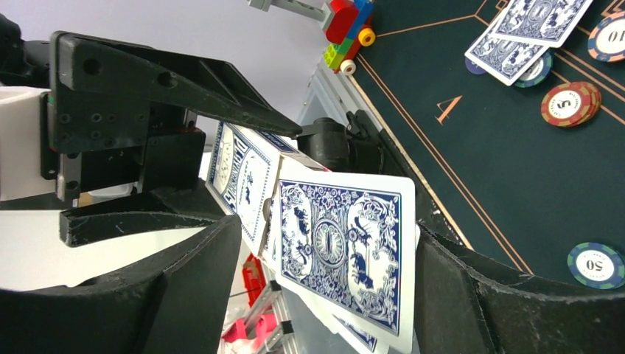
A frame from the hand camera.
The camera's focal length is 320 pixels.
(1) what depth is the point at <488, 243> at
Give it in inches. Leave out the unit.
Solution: 14.6
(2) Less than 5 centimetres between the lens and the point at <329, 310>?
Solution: No
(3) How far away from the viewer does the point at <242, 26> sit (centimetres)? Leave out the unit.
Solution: 58.7
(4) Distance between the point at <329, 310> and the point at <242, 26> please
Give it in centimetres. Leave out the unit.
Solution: 58.4
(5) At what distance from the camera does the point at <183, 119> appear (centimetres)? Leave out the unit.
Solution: 21.3
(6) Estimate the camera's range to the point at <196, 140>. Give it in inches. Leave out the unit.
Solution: 8.2
